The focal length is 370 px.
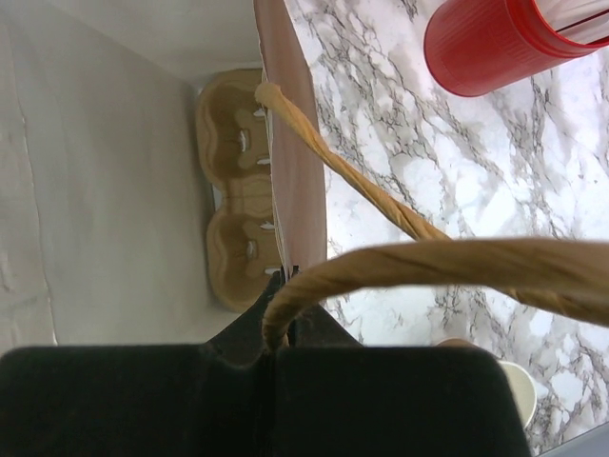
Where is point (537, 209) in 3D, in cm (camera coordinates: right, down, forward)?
(27.2, -2.4, 43.8)

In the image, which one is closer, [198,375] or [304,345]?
[198,375]

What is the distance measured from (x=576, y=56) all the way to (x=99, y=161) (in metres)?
0.34

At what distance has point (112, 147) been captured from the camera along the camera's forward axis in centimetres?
22.5

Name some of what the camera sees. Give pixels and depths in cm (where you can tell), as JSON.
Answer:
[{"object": "red straw cup", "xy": [495, 39], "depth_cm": 29.7}, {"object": "thin bag wall", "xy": [296, 171]}, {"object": "carrier", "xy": [233, 190], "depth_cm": 32.7}, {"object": "twisted paper handle", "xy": [428, 258]}]

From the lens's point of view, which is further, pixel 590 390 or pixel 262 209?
pixel 590 390

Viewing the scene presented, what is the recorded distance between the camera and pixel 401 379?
0.03 metres

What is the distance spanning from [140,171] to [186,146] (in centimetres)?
6.7

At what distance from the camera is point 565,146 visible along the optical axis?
1.423ft

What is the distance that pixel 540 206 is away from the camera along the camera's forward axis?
1.437 ft

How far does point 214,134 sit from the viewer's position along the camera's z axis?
310mm

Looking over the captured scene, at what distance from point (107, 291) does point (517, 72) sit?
362mm

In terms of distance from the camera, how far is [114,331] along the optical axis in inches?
8.30

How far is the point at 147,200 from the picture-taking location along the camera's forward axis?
0.844ft

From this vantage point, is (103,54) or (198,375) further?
(103,54)

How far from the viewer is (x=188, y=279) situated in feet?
0.97

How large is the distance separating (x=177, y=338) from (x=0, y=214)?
145 mm

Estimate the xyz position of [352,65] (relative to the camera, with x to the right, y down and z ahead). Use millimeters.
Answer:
(48, -173, 389)
